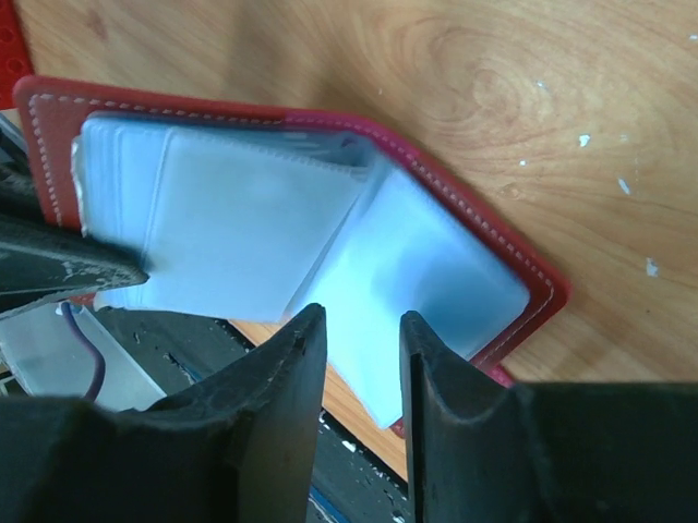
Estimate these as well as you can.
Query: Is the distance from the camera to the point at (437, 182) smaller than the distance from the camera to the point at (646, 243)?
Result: No
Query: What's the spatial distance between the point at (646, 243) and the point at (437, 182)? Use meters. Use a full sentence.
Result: The direct distance between the point at (646, 243) and the point at (437, 182) works out to 0.055 metres.
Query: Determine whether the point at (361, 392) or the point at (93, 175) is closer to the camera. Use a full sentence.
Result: Of the point at (361, 392) and the point at (93, 175), the one in front from the camera's view is the point at (93, 175).
